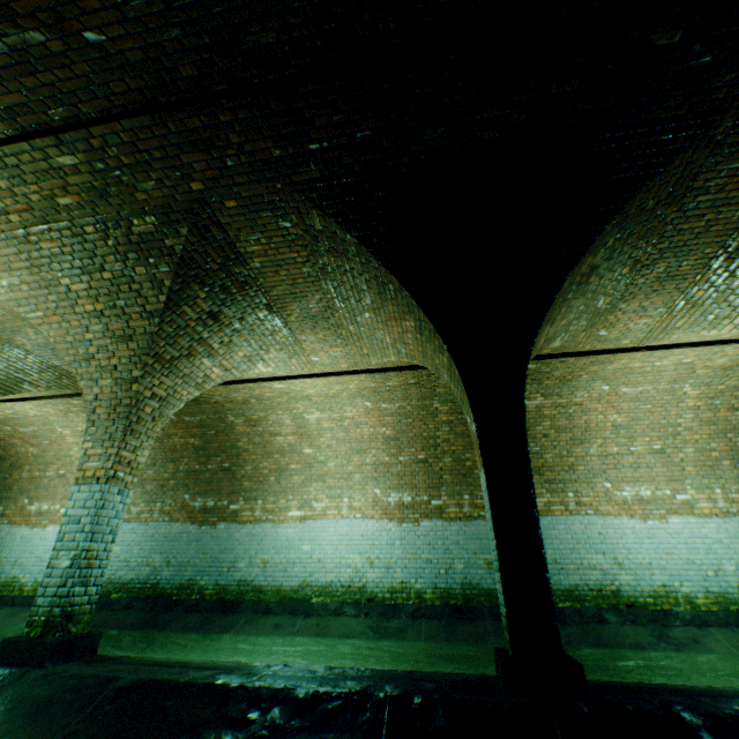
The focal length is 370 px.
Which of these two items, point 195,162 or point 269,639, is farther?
point 269,639

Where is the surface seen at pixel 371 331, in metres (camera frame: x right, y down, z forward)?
(0.03, -0.60, 5.90)

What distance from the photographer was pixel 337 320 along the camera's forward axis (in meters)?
5.89

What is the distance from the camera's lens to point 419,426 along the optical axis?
8625 millimetres

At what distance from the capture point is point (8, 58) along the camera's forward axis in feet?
8.92

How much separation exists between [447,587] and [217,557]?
5363 mm

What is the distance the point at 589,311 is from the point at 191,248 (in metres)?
5.51

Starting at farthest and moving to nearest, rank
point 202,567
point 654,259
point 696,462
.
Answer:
point 202,567 > point 696,462 > point 654,259

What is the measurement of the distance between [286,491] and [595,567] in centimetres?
686

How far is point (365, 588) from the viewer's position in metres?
7.96

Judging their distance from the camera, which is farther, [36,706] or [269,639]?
[269,639]

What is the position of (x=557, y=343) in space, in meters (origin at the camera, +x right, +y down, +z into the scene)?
(3.02, -0.42, 5.94)

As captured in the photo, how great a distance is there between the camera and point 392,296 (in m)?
4.65

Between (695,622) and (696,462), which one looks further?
(696,462)

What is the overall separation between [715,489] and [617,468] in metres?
1.81

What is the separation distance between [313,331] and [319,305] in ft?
2.42

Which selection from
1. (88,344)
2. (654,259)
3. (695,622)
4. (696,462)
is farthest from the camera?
(696,462)

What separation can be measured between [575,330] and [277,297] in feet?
15.3

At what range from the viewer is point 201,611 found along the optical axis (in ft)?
27.0

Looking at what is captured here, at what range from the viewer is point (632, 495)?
780 cm

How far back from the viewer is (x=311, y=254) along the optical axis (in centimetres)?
464

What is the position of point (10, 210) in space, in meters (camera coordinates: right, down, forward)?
(-3.84, -1.70, 3.96)

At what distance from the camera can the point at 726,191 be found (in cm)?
384
